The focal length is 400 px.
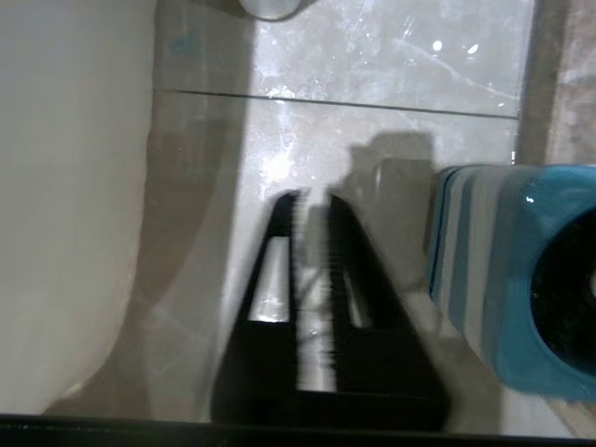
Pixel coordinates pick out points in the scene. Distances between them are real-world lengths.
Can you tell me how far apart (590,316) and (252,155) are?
0.256 m

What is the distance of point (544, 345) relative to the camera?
17.2 centimetres

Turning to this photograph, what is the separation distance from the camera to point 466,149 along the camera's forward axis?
326 millimetres

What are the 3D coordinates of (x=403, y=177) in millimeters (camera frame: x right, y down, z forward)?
(86, -38, 334)

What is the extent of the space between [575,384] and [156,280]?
1.028ft

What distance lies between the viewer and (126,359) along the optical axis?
1.222ft

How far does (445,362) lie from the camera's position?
363mm

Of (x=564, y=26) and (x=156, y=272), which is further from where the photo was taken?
(x=156, y=272)

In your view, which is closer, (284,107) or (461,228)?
(461,228)

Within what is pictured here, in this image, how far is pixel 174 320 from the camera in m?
0.366

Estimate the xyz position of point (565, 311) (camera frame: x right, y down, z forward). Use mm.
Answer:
(113, 37, 175)

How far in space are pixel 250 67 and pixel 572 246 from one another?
27.0 centimetres

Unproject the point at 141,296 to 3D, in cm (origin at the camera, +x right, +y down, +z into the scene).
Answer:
(-14.8, 6.9, 36.5)

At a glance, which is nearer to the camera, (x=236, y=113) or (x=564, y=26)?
(x=564, y=26)

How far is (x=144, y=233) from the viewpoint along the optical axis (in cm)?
35.9

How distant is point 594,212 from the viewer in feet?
0.553

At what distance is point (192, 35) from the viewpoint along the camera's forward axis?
1.127 ft

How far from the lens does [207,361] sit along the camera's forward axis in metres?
0.369

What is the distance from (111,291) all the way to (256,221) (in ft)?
0.455

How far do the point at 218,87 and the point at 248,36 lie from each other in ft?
0.160

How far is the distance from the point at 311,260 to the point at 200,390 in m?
0.173
